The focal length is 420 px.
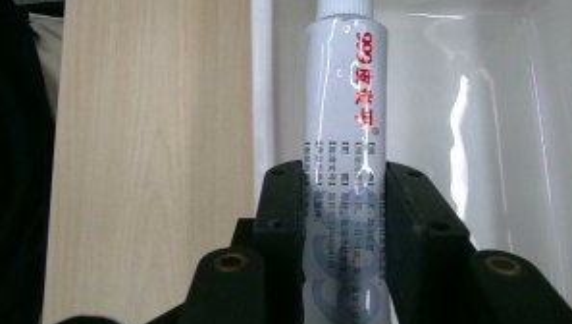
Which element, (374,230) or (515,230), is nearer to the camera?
(374,230)

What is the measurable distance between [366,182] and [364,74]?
0.071ft

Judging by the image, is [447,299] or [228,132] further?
[228,132]

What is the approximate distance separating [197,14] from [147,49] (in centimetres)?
4.1

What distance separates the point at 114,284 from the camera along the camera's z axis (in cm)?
26.3

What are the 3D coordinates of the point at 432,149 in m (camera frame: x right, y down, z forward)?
(0.093, -0.008, 0.261)

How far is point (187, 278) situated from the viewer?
0.26 metres

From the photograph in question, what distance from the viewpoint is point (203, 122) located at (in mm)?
277

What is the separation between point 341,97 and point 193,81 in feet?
0.70

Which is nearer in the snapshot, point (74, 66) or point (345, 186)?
point (345, 186)

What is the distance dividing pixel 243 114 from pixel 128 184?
0.09m

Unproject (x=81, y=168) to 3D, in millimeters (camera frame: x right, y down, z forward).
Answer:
(-132, 4, 275)

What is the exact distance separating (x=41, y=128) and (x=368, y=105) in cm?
33.1

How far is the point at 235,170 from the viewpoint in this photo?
27.0cm

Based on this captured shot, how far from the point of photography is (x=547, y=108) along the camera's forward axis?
26.0 centimetres

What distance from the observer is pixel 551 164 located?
0.26 metres

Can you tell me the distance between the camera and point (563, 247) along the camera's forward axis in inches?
9.77

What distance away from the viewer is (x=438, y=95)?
266mm

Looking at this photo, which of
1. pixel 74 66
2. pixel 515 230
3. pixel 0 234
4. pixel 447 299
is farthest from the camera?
pixel 0 234

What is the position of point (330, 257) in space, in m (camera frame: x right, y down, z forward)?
(0.009, 0.018, 0.081)

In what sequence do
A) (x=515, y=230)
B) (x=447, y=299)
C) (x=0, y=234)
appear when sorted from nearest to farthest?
1. (x=447, y=299)
2. (x=515, y=230)
3. (x=0, y=234)

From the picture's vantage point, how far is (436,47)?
27.2 cm

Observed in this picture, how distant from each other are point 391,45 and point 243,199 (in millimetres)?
140
